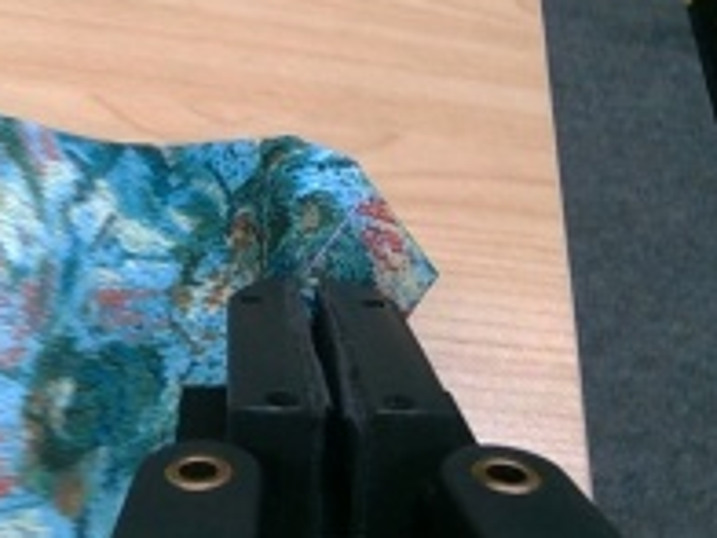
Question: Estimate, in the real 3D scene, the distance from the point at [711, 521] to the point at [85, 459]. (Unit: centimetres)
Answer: My estimate is 80.5 centimetres.

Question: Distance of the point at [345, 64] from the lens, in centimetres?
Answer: It's roughly 21.4 centimetres from the lens.

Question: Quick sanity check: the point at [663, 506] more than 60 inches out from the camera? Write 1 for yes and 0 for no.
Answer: 0

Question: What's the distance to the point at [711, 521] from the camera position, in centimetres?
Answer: Looks like 81.5 centimetres.

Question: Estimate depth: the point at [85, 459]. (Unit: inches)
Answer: I'd say 5.5 inches.

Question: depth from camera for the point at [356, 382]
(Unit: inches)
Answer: Approximately 3.2 inches.

